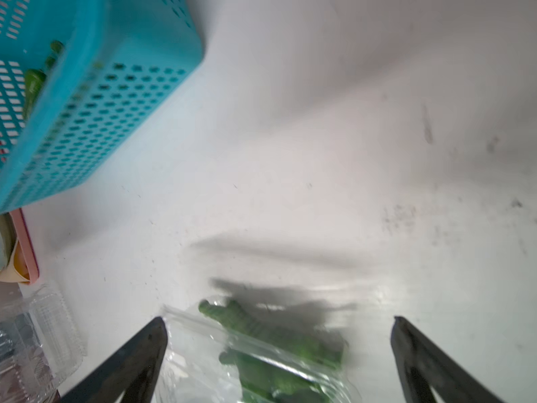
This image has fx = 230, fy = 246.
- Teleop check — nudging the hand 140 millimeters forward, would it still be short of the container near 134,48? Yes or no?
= No
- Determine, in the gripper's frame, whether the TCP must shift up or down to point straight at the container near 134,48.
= up
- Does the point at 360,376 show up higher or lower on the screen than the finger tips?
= Lower
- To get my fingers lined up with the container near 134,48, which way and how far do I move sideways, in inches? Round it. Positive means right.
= -4
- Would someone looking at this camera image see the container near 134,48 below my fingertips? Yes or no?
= No
